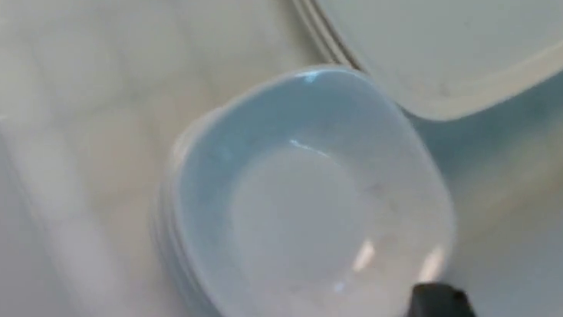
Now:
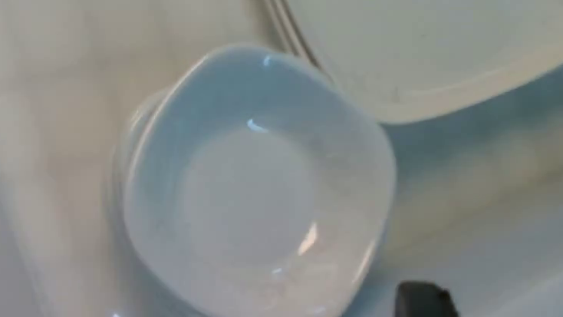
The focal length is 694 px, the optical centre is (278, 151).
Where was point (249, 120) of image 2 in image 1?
[292, 140]
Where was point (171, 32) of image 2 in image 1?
[200, 52]
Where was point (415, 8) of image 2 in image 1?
out of view
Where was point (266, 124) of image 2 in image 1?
[309, 139]
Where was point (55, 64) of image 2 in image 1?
[85, 101]
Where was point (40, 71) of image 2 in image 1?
[71, 110]
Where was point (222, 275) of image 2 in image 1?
[280, 304]
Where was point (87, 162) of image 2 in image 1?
[128, 198]
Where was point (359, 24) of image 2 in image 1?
[394, 20]
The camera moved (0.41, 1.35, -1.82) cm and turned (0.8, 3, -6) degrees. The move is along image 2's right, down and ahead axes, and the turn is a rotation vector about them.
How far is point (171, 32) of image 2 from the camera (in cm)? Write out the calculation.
In image 1: (200, 52)
Lens distortion: small
With the camera's turn undone = (200, 52) rotated by (-0.8, -3, 6) degrees = (174, 52)
Shift in y = 52 − 32 = 20 px
Pixels from centre = 52 − 151 = -99 px
Depth = (focal length × move down − pixels from centre × move ahead) / shift = (694 × 1.35 − (-99) × (-1.82)) / 20 = (936.9 − 180.18) / 20 = 756.72 / 20 = 37.8 cm
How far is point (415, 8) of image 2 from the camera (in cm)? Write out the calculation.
In image 1: out of view, so can't triangulate
Estimated depth ≈ 45.5 cm
